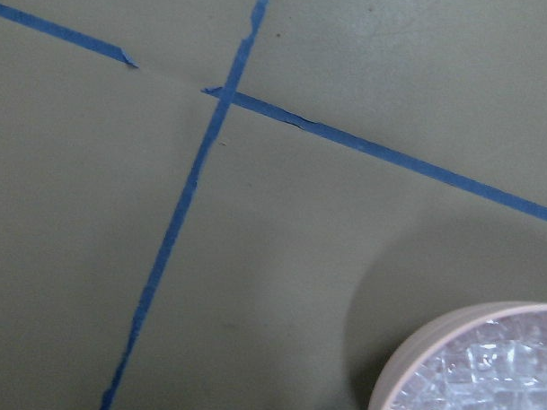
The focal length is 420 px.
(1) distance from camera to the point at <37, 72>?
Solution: 0.325 meters
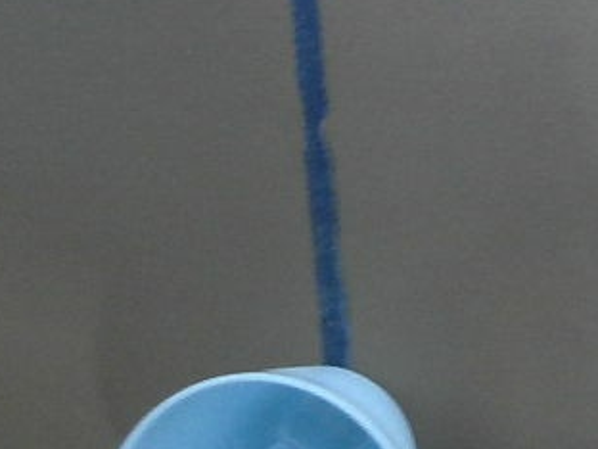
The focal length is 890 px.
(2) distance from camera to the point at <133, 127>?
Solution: 0.306 meters
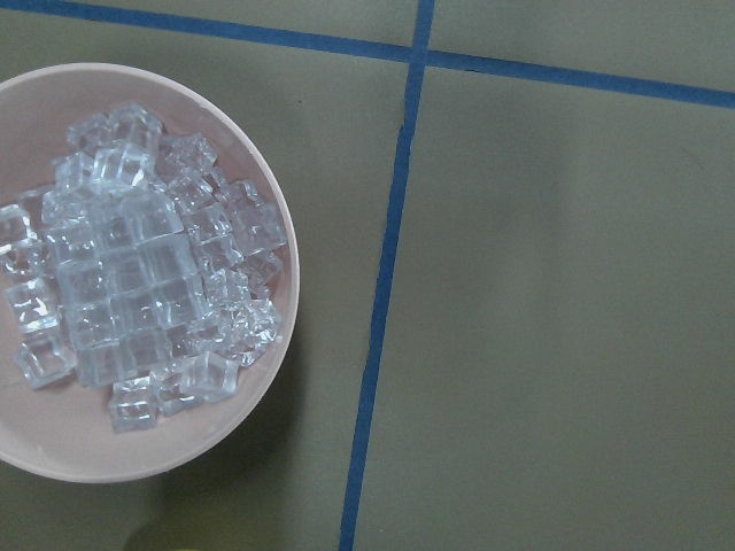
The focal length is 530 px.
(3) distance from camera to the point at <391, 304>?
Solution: 0.348 meters
